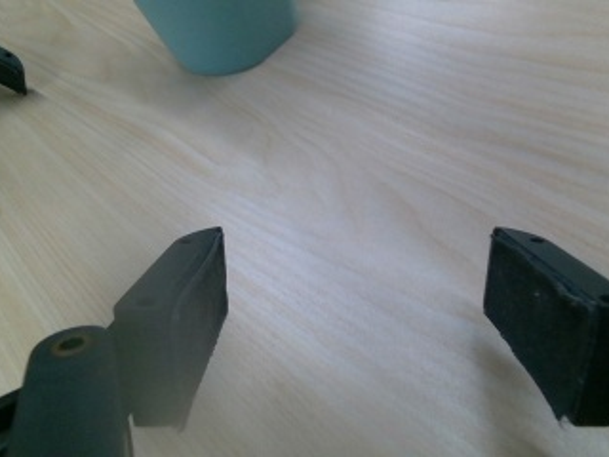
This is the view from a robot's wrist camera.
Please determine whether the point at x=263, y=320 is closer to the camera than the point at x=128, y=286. yes
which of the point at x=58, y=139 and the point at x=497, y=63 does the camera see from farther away the point at x=58, y=139
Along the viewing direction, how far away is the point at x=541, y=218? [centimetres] 13.2 centimetres
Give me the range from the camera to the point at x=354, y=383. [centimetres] 11.8 centimetres
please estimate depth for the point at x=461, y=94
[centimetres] 16.9 centimetres
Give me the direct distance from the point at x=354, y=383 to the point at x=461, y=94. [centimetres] 12.4 centimetres
